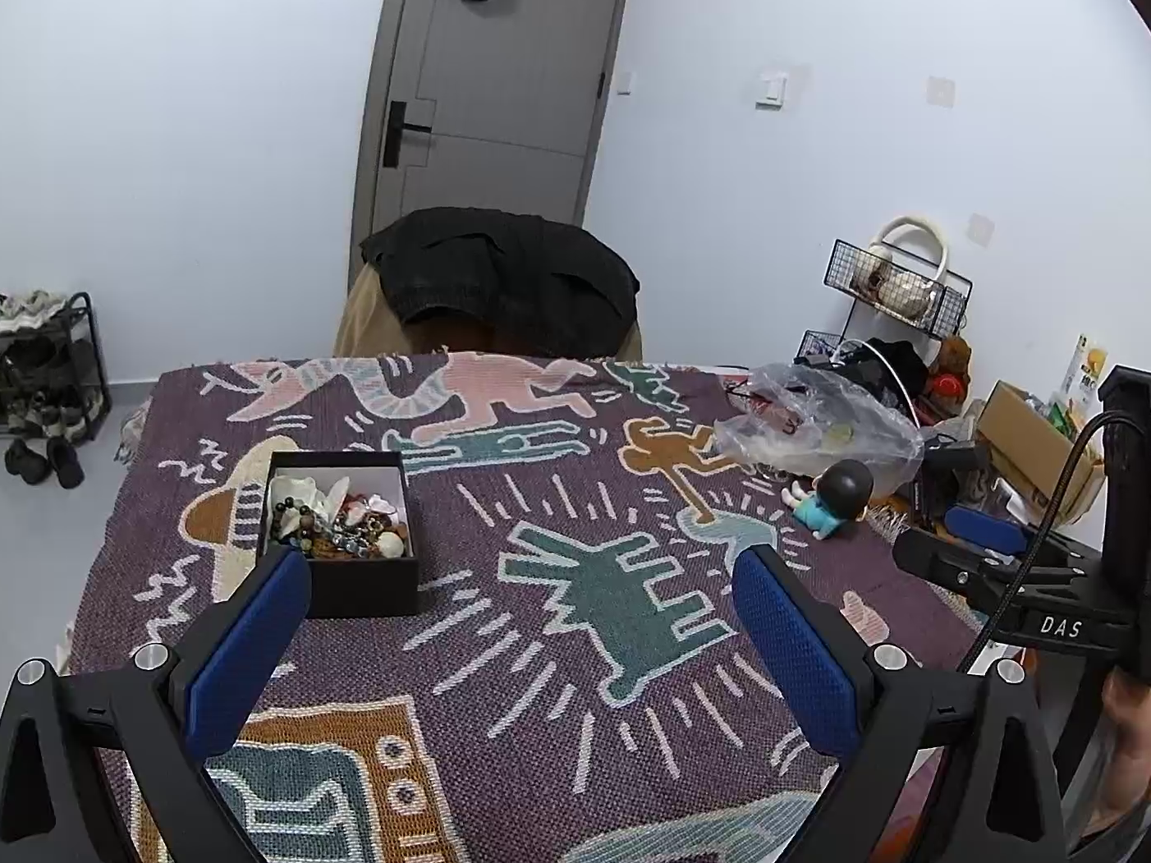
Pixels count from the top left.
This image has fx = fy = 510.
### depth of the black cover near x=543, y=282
0.835 m

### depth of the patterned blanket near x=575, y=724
0.264 m

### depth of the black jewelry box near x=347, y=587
0.291 m

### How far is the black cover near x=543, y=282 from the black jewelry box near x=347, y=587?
0.647 m

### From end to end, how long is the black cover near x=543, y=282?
0.485 m

